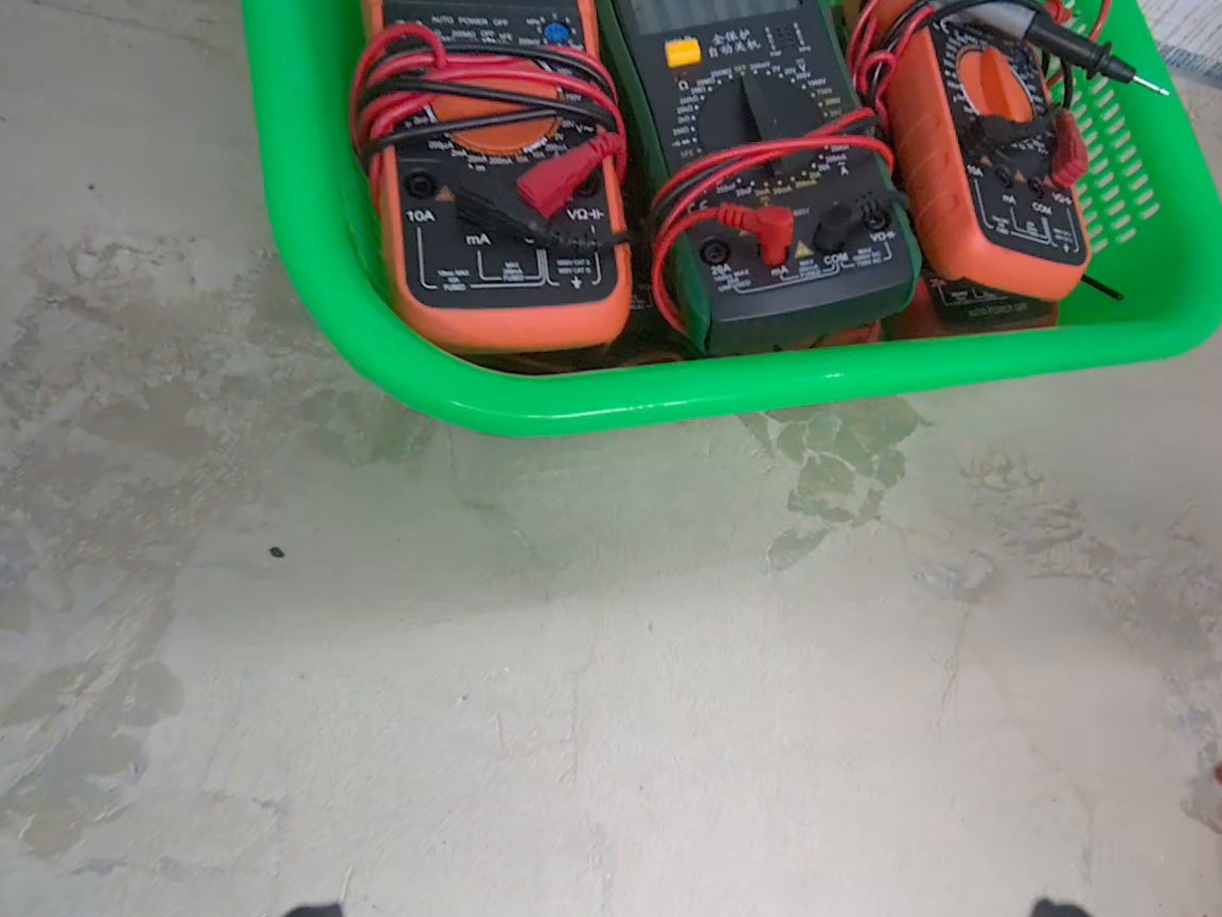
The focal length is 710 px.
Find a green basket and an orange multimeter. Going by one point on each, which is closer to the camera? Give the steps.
Green basket: pixel (1149, 191), depth ≈ 32.2 cm
Orange multimeter: pixel (484, 93), depth ≈ 22.0 cm
Depths: 22.0 < 32.2
Closer: orange multimeter
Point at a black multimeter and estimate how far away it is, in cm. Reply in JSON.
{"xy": [718, 40], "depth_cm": 25.1}
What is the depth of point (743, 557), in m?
0.301
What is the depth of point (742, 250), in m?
0.227
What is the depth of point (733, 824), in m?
0.271
